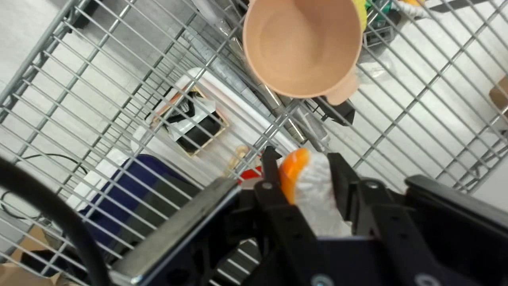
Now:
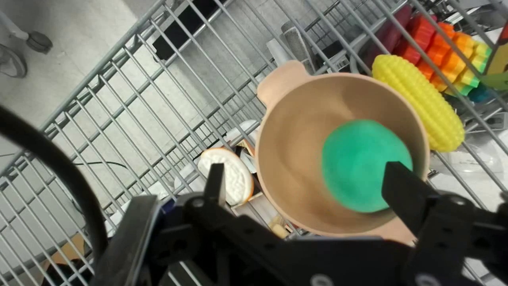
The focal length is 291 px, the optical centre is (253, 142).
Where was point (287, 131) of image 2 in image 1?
[267, 26]
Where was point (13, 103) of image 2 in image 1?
out of view
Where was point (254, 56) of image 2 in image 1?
[175, 14]
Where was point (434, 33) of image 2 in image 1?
out of view
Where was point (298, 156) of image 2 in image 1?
[278, 48]
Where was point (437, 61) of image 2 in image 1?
out of view
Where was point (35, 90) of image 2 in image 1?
out of view
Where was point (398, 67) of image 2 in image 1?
out of view
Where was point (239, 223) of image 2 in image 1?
on the gripper
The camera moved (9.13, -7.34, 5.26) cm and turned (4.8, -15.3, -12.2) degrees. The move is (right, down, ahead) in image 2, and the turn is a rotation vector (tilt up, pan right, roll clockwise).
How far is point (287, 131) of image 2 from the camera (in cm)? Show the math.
In image 1: (267, 26)
Lens distortion: small
With the camera's turn undone = (267, 26) rotated by (-4.8, 15.3, 12.2) degrees = (369, 61)
Disparity in x = 369 - 287 = 82 px
Pixels from centre = 369 - 253 = 116 px
Depth = (focal length * move right - pixels from centre * move ahead) / disparity = (291 * 9.13 - 116 * 5.26) / 82 = (2656.83 - 610.16) / 82 = 2046.67 / 82 = 25.0 cm
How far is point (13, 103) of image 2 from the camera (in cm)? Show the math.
In image 1: out of view, so can't triangulate
Depth by eye ~ 119.8 cm
